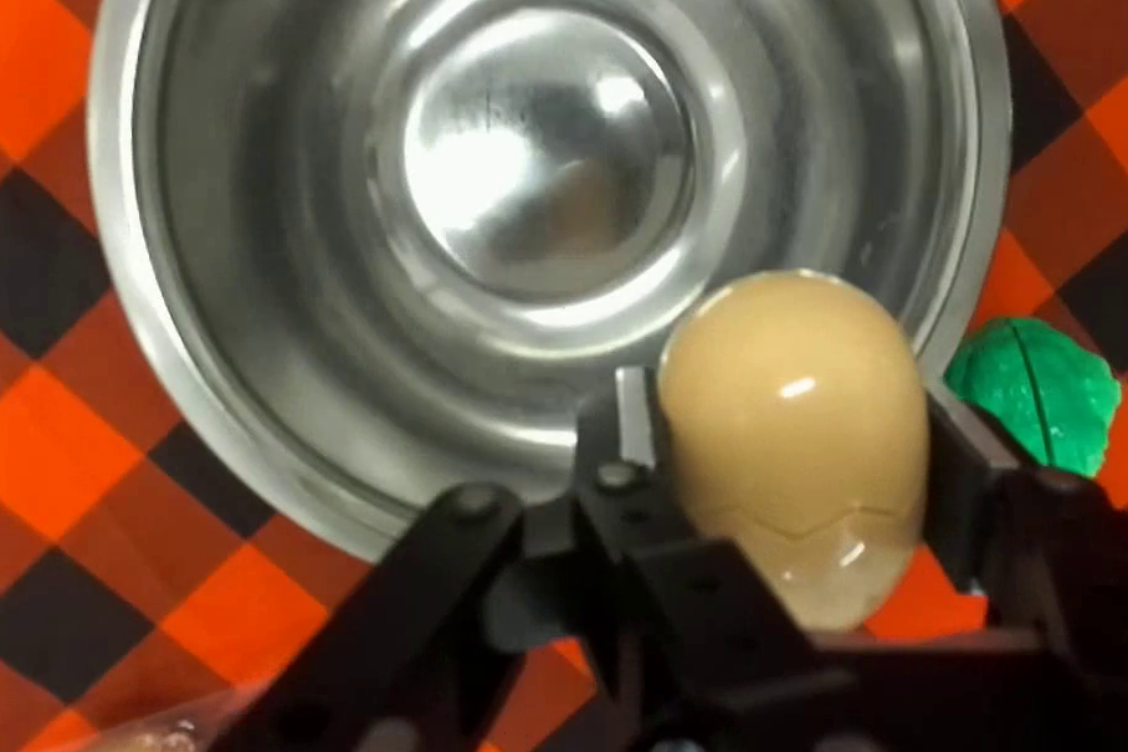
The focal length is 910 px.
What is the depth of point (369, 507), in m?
0.21
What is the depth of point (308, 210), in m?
0.23
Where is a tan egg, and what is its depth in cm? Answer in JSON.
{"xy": [789, 374], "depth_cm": 14.2}
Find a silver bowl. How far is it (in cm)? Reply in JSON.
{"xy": [497, 105], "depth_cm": 24.7}
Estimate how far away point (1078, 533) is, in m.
0.11
